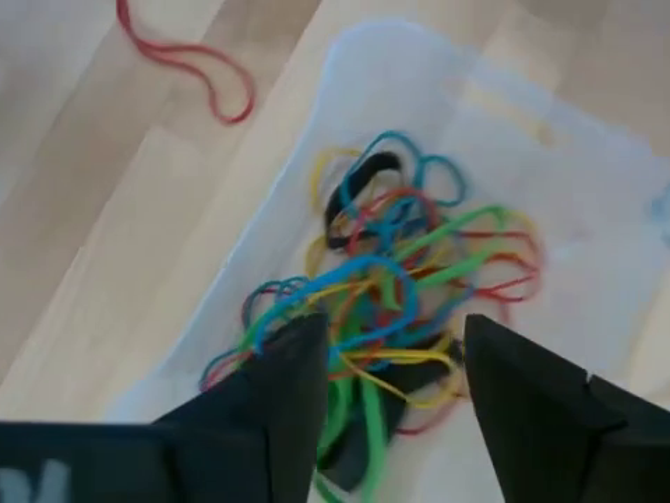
what is distance of the bin near (592,166) to the camera
A rough figure will do. -> Looks like 10 inches.
Please give distance of the bin near (592,166) from the surface at (30,171). A rough figure will do. -> roughly 12 inches
Is the distance from the camera to the surface at (30,171) greater than the distance to the surface at (390,426)? -> yes
In this picture, how far from the camera is the surface at (260,104)? A rough figure will do. -> 10 inches from the camera.
Let me know the depth of the surface at (164,139). A rough figure will do. -> 10 inches.
What depth would a depth sensor at the camera report for the surface at (398,424)? A rough figure will do. -> I'd say 8 inches.
What is the distance between the surface at (164,139) and the surface at (260,104), measured point to point? A rough figure will do. -> About 2 inches apart.
